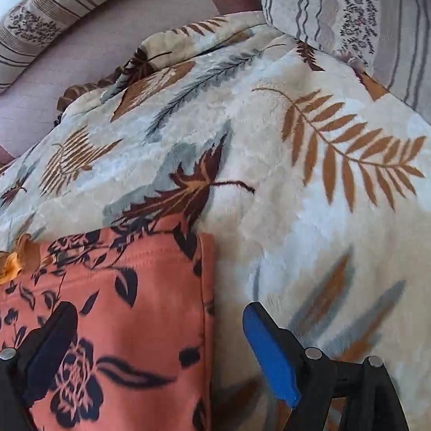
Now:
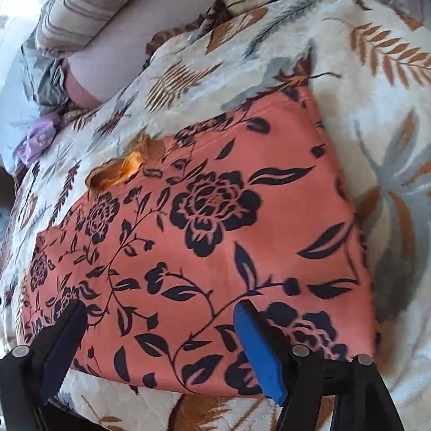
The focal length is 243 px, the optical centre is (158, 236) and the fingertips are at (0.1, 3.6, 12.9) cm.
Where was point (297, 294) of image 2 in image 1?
out of view
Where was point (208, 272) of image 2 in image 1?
out of view
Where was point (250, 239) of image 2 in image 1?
out of view
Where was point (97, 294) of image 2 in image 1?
out of view
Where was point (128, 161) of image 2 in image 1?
[10, 260]
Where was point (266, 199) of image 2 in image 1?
[106, 400]
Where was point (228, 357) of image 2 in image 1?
out of view
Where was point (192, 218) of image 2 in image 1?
[61, 386]
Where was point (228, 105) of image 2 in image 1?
[111, 209]
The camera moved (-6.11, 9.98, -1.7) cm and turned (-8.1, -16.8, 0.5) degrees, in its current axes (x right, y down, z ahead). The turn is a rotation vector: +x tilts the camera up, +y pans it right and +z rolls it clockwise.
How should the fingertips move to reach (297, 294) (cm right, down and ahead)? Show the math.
In image 1: out of view, so can't triangulate
Depth ≈ 11.6 cm
Right of the camera ≈ 7.7 cm
Down from the camera ≈ 3.3 cm
From the fingertips = (right, down, depth) − fingertips = (7.7, 3.3, 11.6) − (0.1, 3.6, 12.9) = (7.6, -0.3, -1.3) cm
Between the fingers? no
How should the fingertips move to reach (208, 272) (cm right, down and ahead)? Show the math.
In image 1: out of view, so can't triangulate
Depth ≈ 16.5 cm
Right of the camera = (x − centre x) × depth ÷ focal length = (208 − 158) × 16.5 ÷ 243 = 3.4 cm
Down from the camera = (y − centre y) × depth ÷ focal length = (272 − 236) × 16.5 ÷ 243 = 2.4 cm
From the fingertips = (right, down, depth) − fingertips = (3.4, 2.4, 16.5) − (0.1, 3.6, 12.9) = (3.3, -1.2, 3.6) cm
Between the fingers? no
